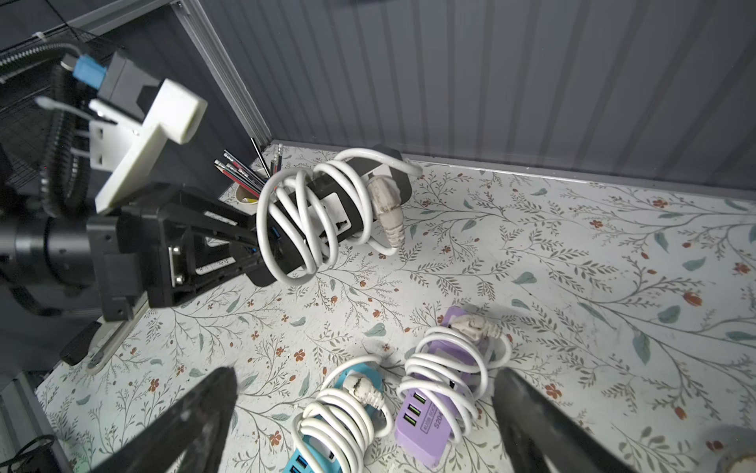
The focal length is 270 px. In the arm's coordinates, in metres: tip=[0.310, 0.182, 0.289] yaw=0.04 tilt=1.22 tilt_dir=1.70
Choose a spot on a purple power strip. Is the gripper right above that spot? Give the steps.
Purple power strip: at (423, 429)
Spot straight below the gripper: (421, 450)
Offset right in the picture ≈ 0.004 m
Offset up in the picture ≈ 0.016 m
Picture right, in the arm's axes = (cos(yaw), sin(yaw)) = (cos(0.04), sin(0.04)) = (0.999, 0.040)
Picture up, in the arm's axes = (-sin(yaw), cos(yaw)) = (-0.040, 0.999)
Move = offset right * picture right + offset up * picture up = 0.004 * (0.999, 0.040) + 0.016 * (-0.040, 0.999) = (0.003, 0.016) m
Goal = tip + move = (0.310, 0.182) + (0.003, 0.016) = (0.313, 0.198) m
Distance to move = sqrt(0.003^2 + 0.016^2) = 0.016 m
Lined up (within 0.02 m)? 0.016 < 0.02, so yes
